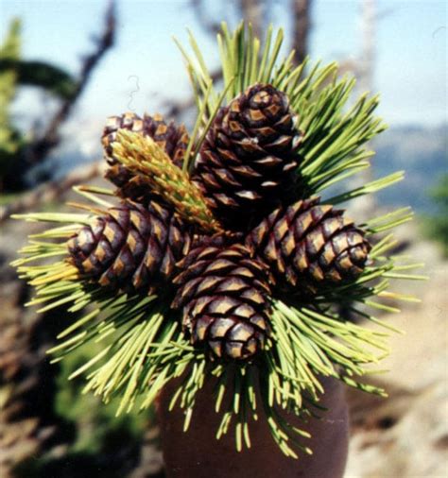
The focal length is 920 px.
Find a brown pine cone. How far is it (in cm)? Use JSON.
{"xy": [249, 156], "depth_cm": 40.5}
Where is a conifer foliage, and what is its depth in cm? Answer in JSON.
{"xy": [227, 244], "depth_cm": 42.3}
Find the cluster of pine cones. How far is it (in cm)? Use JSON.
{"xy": [244, 214], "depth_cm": 43.0}
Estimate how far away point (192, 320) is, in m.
0.389
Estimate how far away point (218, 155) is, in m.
0.415
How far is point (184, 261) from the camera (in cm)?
40.6
